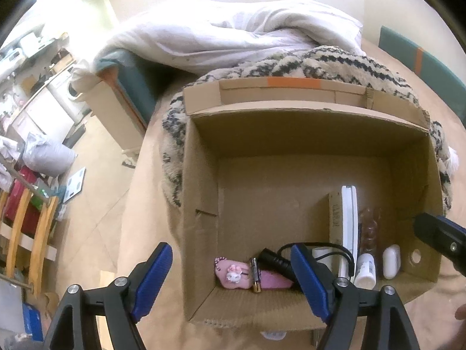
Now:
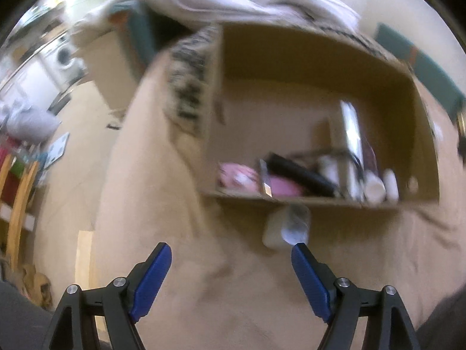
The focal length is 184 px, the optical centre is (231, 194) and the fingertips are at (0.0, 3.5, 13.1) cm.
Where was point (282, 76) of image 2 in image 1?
[276, 150]
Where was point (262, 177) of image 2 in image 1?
[253, 275]
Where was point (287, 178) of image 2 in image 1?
[277, 273]
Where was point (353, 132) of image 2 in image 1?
[350, 220]
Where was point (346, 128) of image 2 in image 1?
[343, 217]
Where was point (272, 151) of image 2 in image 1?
[263, 246]
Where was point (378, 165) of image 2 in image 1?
[379, 242]
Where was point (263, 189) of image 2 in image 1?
[254, 287]
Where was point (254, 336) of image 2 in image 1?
out of view
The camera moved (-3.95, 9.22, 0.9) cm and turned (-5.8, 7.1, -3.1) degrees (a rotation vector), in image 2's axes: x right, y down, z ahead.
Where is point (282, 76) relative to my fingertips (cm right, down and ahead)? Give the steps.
Match in image 1: (276, 150)
Lens distortion: too large to triangulate
Depth by eye ~ 21.7 cm
Right of the camera ~ 7.3 cm
Down from the camera ~ -16.9 cm
Offset = (right, down, depth) - fingertips = (7.3, -16.9, 21.7) - (0.0, 3.5, 13.1) = (7.3, -20.4, 8.6) cm
Would closing now pinch that exact spot? no
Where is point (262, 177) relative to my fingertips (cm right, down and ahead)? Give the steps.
Match in image 1: (253, 275)
Lens distortion: too large to triangulate
Depth by eye ~ 20.2 cm
Right of the camera = (x - centre x) * depth / focal length = (262 - 231) * 20.2 / 184 = 3.4 cm
Down from the camera = (y - centre y) * depth / focal length = (177 - 194) * 20.2 / 184 = -1.9 cm
Offset = (right, down, depth) - fingertips = (3.4, -1.9, 20.2) - (0.0, 3.5, 13.1) = (3.4, -5.4, 7.1) cm
Would closing now pinch that exact spot? no
